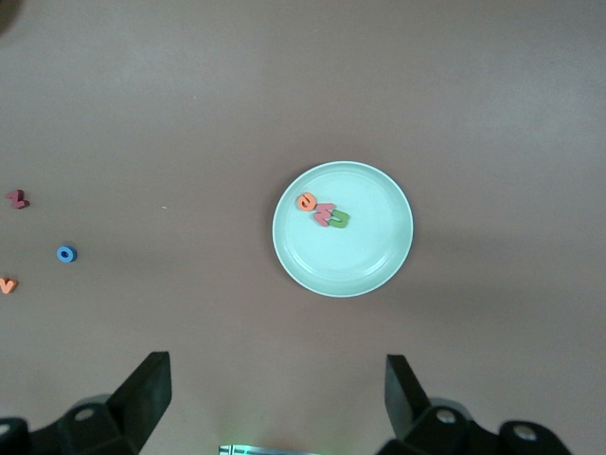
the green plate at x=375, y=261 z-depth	21 in
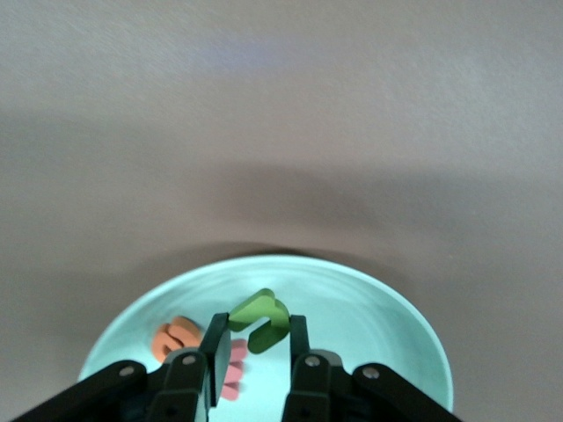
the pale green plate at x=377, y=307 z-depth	7 in
